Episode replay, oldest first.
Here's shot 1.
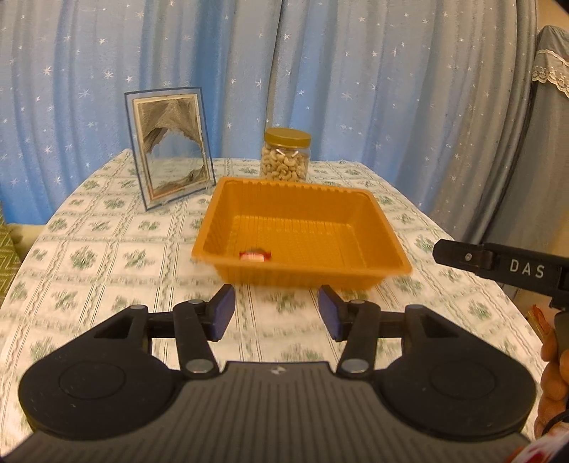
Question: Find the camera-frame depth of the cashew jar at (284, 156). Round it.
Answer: approx. 50 centimetres

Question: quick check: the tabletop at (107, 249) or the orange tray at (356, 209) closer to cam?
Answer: the tabletop

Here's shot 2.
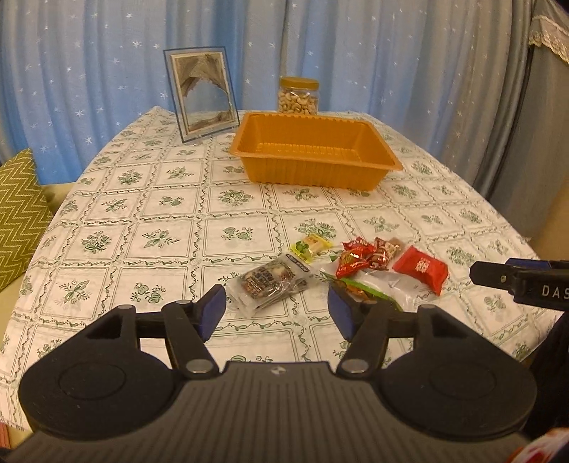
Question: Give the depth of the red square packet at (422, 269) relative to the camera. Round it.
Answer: approx. 27 centimetres

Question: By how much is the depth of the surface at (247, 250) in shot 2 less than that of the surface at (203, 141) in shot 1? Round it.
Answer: 21 centimetres

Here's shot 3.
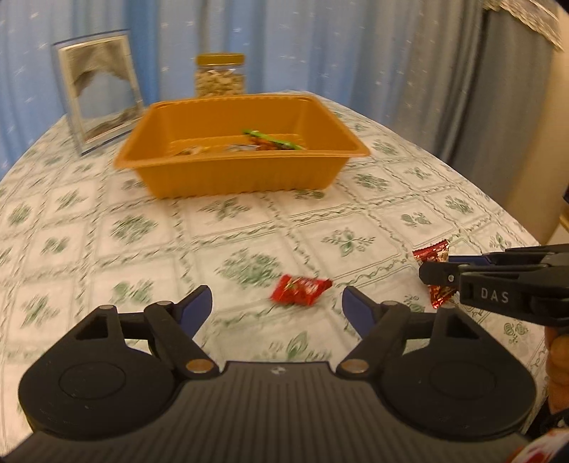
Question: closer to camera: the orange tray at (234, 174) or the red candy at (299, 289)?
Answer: the red candy

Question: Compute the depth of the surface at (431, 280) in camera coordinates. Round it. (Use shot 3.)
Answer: approx. 19 centimetres

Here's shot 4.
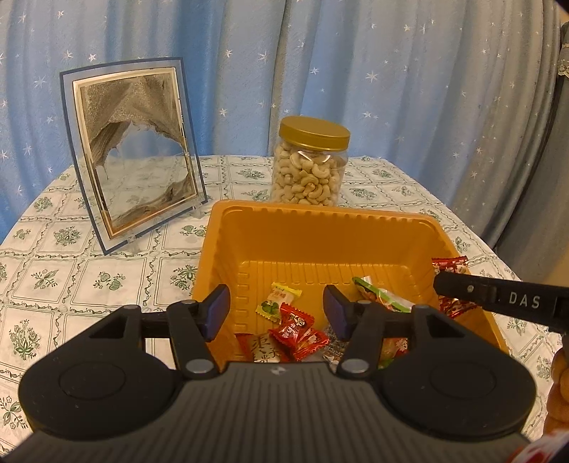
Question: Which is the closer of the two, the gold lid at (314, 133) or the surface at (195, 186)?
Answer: the gold lid at (314, 133)

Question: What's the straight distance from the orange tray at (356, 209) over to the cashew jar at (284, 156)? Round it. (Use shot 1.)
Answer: approx. 17 centimetres

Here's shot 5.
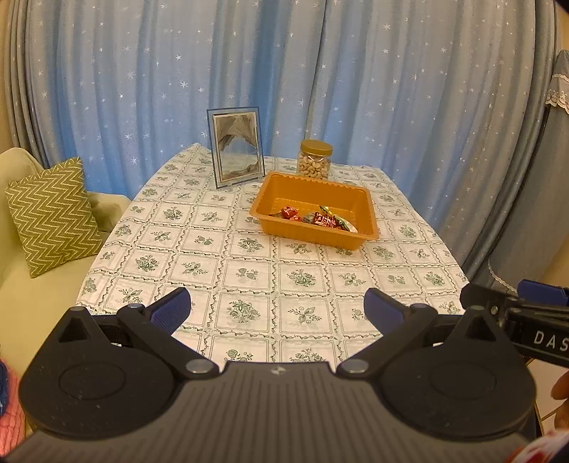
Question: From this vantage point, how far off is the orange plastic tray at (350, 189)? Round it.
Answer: approx. 68 centimetres

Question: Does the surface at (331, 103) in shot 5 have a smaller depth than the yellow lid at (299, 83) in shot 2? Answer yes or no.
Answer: no

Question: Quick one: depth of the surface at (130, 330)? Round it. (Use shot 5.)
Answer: approx. 7 centimetres

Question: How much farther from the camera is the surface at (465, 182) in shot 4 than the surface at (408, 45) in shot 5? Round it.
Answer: 21 centimetres

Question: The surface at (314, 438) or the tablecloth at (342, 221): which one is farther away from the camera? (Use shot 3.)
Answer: the tablecloth at (342, 221)

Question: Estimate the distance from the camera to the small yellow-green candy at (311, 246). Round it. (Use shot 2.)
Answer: approx. 31 centimetres

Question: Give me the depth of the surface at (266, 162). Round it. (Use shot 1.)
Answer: approx. 51 centimetres

